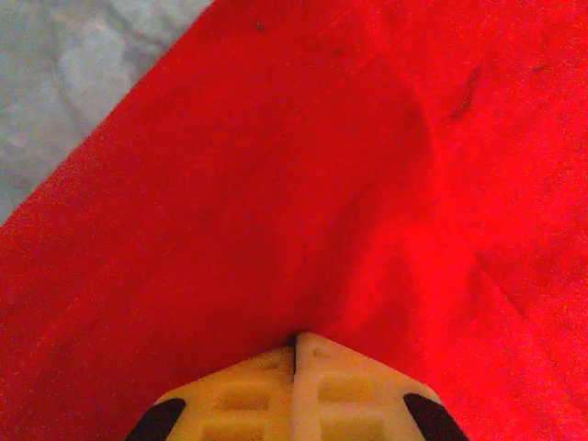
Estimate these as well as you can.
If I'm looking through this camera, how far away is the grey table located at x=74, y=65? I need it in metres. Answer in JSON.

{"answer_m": 0.063}

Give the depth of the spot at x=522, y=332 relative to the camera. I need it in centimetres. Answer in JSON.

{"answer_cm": 11.4}

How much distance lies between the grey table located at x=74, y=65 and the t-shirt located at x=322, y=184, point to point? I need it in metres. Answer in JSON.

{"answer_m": 0.057}

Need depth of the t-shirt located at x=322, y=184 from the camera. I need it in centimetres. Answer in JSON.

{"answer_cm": 9.1}

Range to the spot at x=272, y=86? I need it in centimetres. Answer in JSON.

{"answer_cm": 8.2}

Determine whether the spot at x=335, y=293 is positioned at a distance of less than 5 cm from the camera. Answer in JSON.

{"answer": false}

